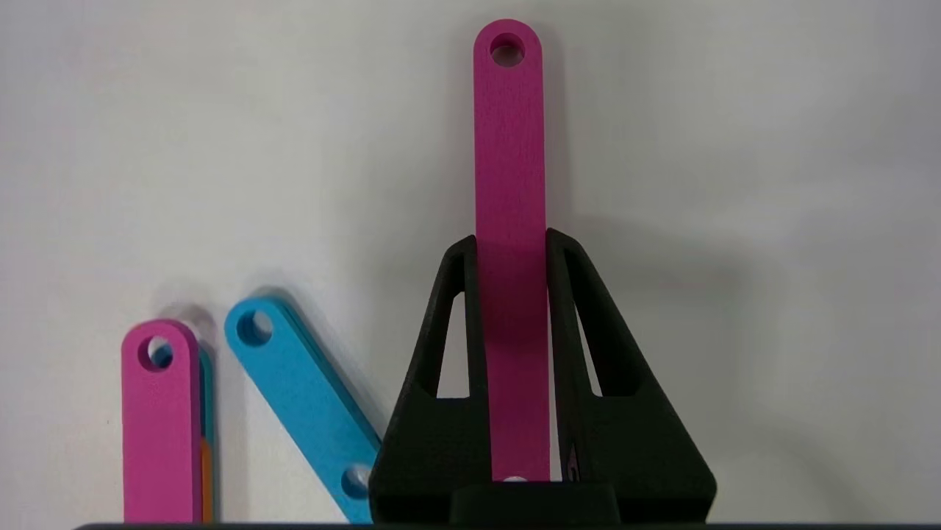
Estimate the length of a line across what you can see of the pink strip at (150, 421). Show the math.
Physical span ≈ 2.0 cm
Endpoints: (123, 422), (199, 420)
Apparent span = √((199 − 123)² + (422 − 420)²) = 76 px
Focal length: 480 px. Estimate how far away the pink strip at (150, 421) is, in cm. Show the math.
Distance from the camera = focal length × physical span ÷ apparent span = 480 × 2.0 ÷ 76 = 12.6 cm
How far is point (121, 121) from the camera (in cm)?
13.8
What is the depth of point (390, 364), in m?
0.135
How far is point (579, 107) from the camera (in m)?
0.130
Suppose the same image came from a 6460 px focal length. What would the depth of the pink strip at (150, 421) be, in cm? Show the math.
Distance from the camera = focal length × physical span ÷ apparent span = 6460 × 2.0 ÷ 76 = 170.0 cm
